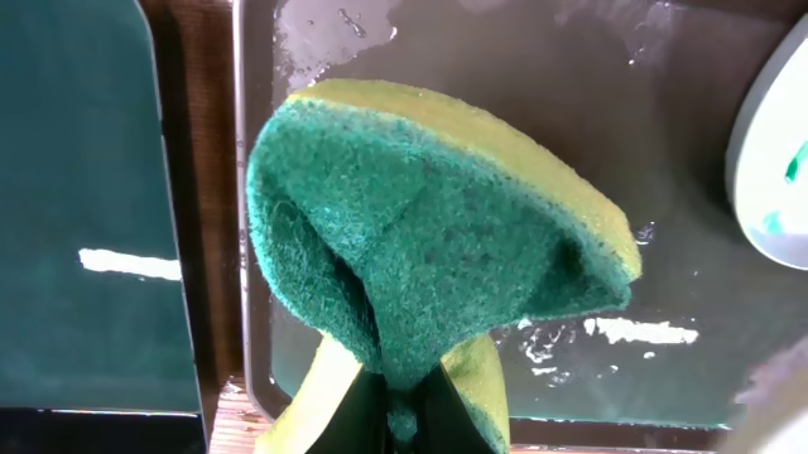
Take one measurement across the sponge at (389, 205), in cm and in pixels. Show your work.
Real size ≈ 5.6 cm
Edges: (277, 112), (523, 316)
Size in the image = √((523 - 277)² + (316 - 112)²) = 320 px
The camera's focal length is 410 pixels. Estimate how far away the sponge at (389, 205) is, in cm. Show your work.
Depth = focal length × real size / size in the image = 410 × 5.6 / 320 = 7.2 cm
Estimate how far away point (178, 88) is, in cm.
18.6
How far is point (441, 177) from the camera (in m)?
0.064
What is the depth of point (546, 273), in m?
0.072
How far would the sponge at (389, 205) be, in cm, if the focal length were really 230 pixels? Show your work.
Depth = focal length × real size / size in the image = 230 × 5.6 / 320 = 4.0 cm
